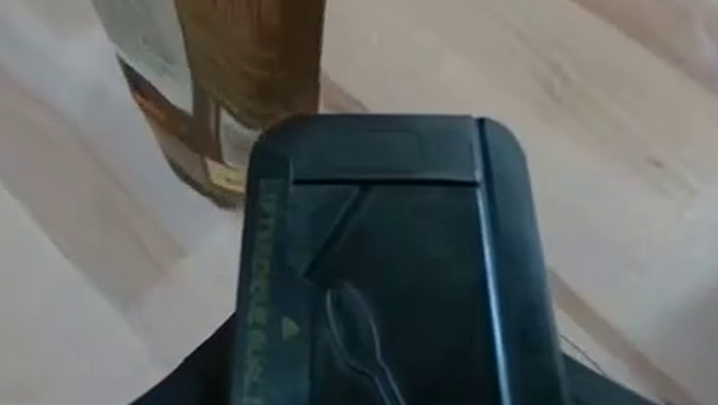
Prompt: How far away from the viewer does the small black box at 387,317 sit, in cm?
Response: approx. 6 cm

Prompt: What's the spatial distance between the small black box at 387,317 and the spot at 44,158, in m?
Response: approx. 0.16 m

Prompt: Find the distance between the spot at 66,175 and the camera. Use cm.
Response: approx. 18 cm

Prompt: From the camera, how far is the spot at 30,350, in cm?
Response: approx. 16 cm

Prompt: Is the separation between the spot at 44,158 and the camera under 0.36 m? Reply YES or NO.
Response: YES

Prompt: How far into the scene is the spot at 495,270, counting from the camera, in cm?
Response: approx. 7 cm

